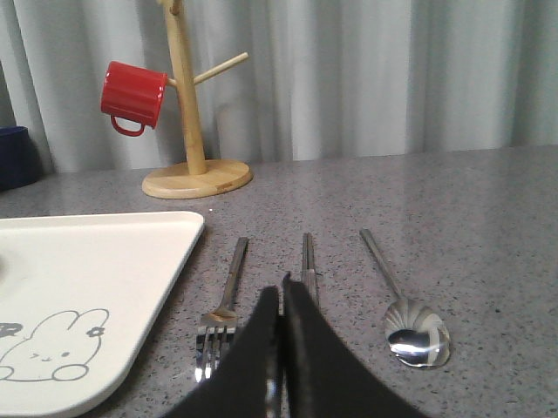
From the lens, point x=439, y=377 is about 23.3 centimeters away.
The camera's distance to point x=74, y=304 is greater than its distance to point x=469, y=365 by 8.2 centimeters.
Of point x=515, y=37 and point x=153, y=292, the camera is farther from point x=515, y=37.
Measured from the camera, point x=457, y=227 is 40.5 centimeters away.
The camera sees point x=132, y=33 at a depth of 61.5 centimeters.
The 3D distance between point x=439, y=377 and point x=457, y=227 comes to 20.3 centimeters.
